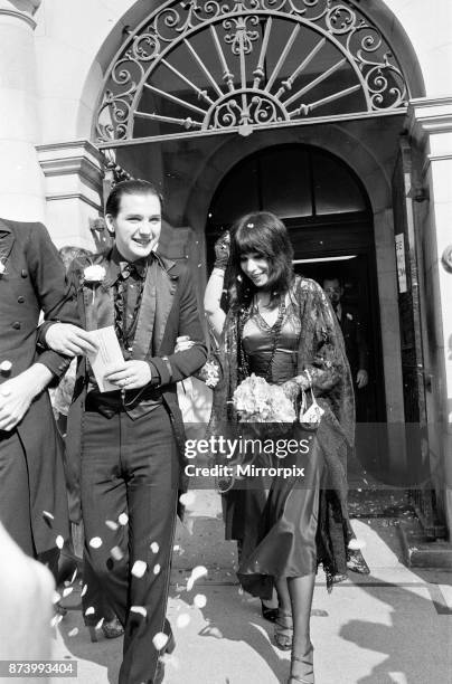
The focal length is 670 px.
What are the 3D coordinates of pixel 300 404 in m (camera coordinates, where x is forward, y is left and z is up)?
(2.81, -0.31, -0.26)

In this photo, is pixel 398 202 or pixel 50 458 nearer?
pixel 50 458

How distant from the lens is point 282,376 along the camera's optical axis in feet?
9.49

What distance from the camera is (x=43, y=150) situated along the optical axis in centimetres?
479

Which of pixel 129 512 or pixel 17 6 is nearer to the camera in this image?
pixel 129 512

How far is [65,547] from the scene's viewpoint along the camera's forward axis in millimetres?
2705

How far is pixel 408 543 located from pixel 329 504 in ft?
4.55

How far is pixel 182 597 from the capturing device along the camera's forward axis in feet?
12.6

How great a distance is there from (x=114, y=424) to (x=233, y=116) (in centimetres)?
294

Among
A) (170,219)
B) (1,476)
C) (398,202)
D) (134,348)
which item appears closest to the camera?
(1,476)

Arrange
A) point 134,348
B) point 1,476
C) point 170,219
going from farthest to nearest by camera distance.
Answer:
point 170,219
point 134,348
point 1,476

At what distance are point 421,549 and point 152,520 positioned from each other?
2202 mm

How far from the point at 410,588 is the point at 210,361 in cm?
176

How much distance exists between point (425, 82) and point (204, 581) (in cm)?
340

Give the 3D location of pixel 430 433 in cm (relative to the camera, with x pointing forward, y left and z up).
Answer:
(450, -137, -61)

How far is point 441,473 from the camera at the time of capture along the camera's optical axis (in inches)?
169

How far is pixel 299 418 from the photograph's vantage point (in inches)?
110

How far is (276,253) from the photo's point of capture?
2875mm

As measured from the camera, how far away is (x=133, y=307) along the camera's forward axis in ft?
8.35

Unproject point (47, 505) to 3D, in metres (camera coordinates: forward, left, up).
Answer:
(2.17, 0.58, -0.53)

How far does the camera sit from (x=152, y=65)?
477cm

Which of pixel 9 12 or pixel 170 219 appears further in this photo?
pixel 170 219

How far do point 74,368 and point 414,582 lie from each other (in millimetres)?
2240
